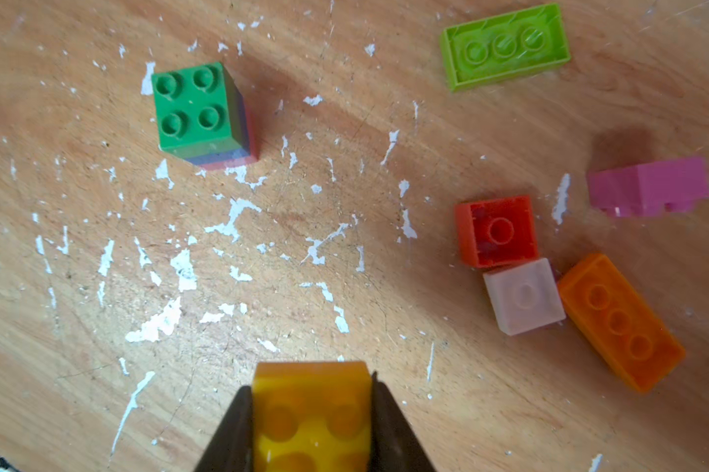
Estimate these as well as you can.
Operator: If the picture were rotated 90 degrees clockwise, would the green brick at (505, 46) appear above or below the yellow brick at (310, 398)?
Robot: below
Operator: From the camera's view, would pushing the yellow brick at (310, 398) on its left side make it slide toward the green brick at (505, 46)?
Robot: yes
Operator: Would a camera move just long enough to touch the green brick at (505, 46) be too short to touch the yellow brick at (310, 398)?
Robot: no
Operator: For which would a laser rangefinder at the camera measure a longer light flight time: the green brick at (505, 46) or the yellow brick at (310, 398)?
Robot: the green brick
